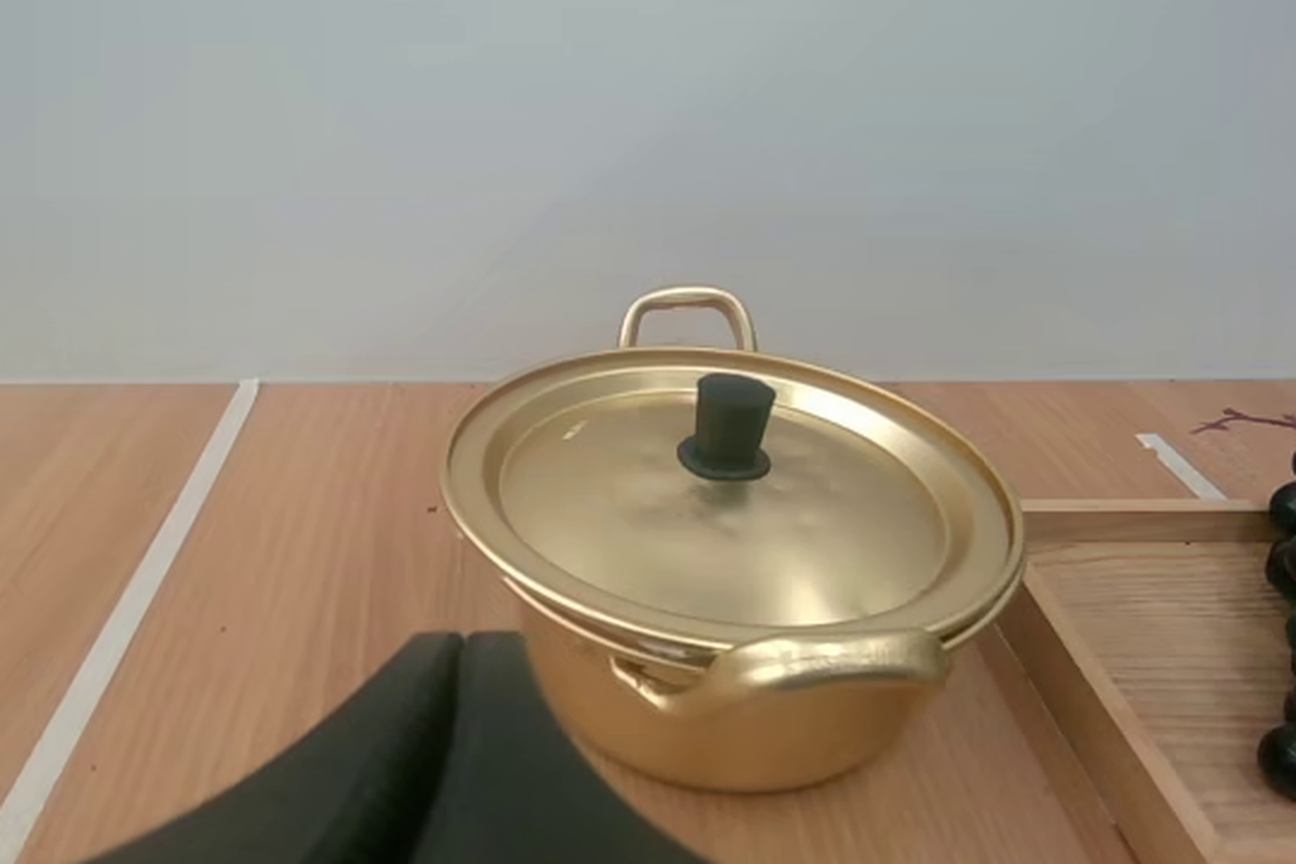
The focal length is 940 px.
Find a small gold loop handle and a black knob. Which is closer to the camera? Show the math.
Small gold loop handle: at (682, 296), depth ≈ 36.5 cm
Black knob: at (735, 404), depth ≈ 27.5 cm
Depths: 27.5 < 36.5
Answer: black knob
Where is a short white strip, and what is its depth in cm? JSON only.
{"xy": [10, 831], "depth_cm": 26.0}
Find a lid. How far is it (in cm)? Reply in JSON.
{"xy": [709, 500], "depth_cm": 27.1}
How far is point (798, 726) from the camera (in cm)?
24.3
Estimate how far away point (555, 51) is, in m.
0.41
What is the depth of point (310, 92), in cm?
41.7
